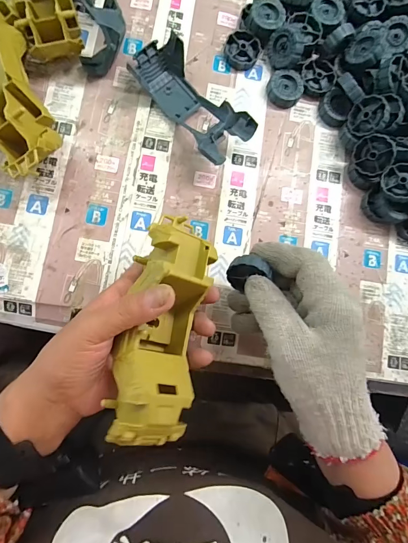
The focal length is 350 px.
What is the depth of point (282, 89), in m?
0.37
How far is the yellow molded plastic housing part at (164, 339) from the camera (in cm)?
26.7
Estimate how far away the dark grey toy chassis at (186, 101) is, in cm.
35.8
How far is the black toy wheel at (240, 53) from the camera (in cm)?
37.8
